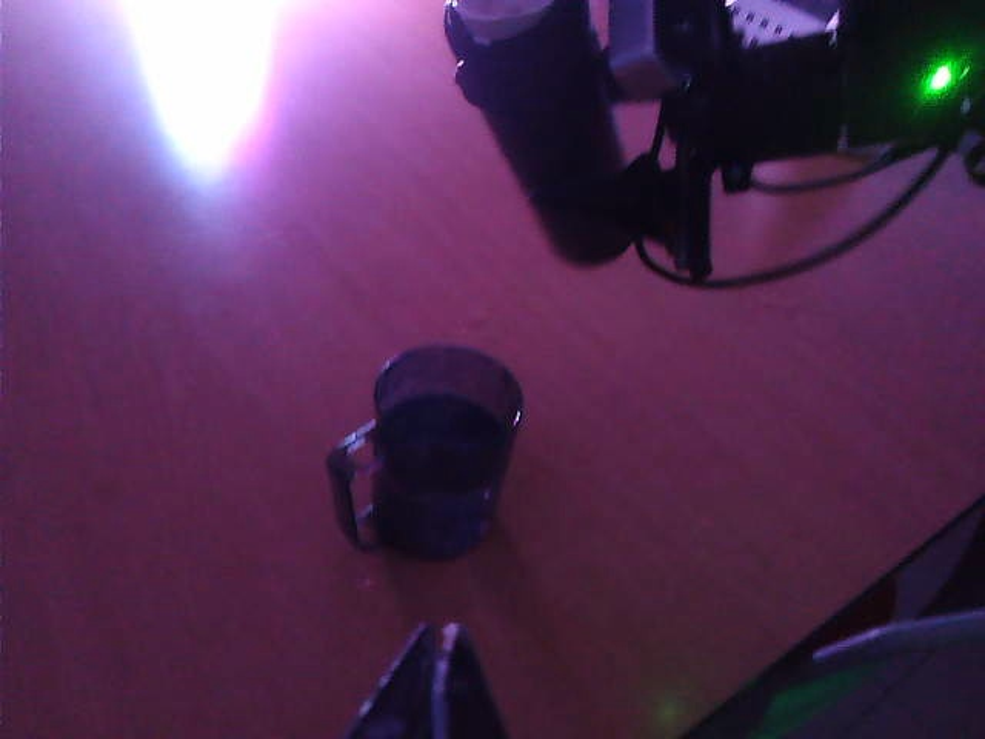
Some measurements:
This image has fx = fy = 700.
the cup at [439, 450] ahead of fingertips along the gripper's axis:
215 mm.
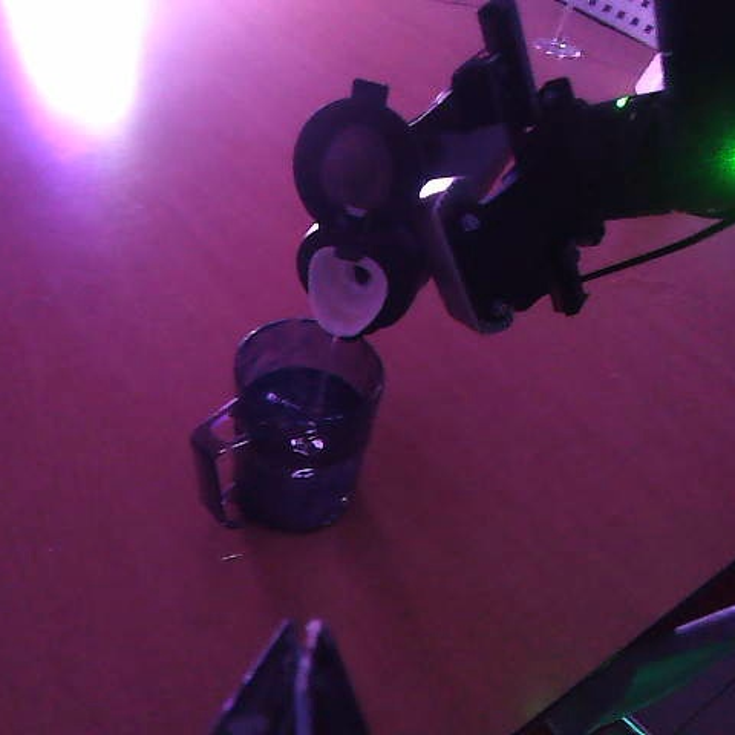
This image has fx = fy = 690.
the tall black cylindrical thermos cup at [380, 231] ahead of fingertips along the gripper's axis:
247 mm.
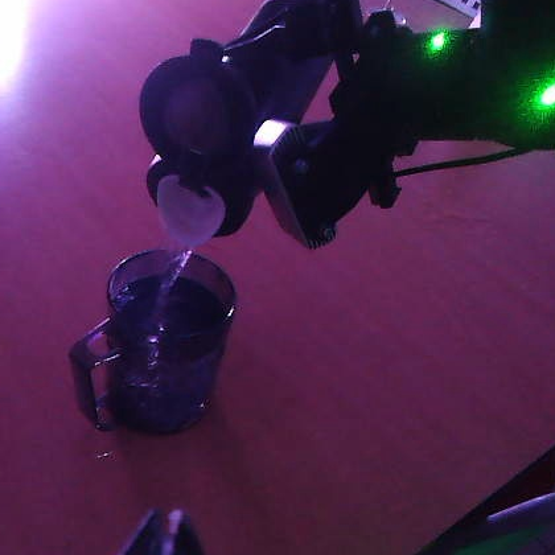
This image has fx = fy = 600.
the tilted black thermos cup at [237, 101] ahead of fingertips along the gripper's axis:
235 mm.
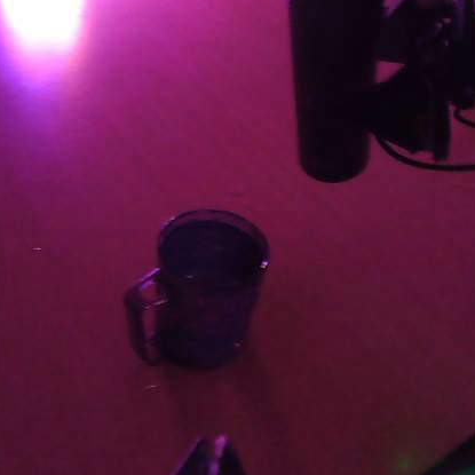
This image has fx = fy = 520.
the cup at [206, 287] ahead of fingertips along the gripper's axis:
218 mm.
